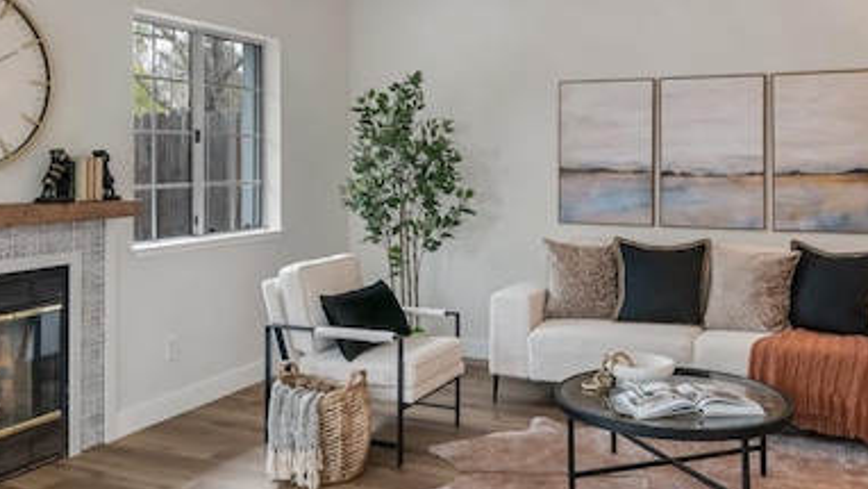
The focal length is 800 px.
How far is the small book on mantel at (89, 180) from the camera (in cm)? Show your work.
Edges: (93, 151), (92, 201)
Real size ≈ 23.1 cm
Size in pixels = √((93 − 92)² + (201 − 151)²) = 50 px
Distance = focal length × real size / size in pixels = 800 × 23.1 / 50 = 369.6 cm
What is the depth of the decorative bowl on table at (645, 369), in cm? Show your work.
Edges: (609, 370), (676, 367)
Real size ≈ 28.3 cm
Size in pixels = √((676 − 609)² + (370 − 367)²) = 67 px
Distance = focal length × real size / size in pixels = 800 × 28.3 / 67 = 337.9 cm
